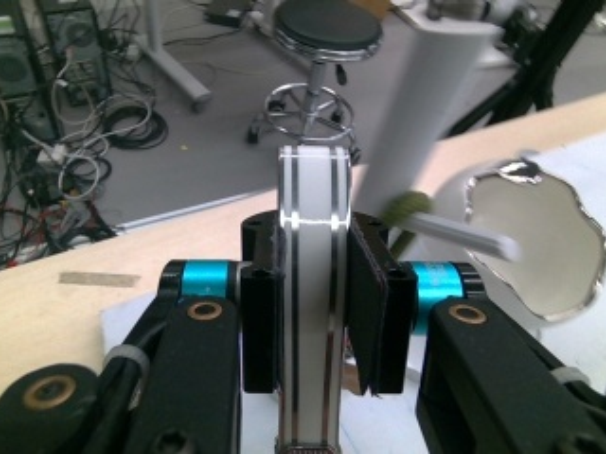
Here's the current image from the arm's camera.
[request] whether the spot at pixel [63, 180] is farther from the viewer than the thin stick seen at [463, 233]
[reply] Yes.
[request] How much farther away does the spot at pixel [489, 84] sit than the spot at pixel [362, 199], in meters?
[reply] 1.8 meters.
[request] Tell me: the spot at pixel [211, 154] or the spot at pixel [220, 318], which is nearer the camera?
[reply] The spot at pixel [220, 318].
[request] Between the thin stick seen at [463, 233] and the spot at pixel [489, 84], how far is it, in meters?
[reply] 2.1 meters.
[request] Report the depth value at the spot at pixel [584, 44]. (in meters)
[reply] 2.5 meters.
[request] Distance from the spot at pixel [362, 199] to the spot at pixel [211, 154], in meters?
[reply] 1.3 meters.
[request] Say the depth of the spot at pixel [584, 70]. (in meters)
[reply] 2.2 meters.
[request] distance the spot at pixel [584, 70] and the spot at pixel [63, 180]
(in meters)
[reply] 2.5 meters.
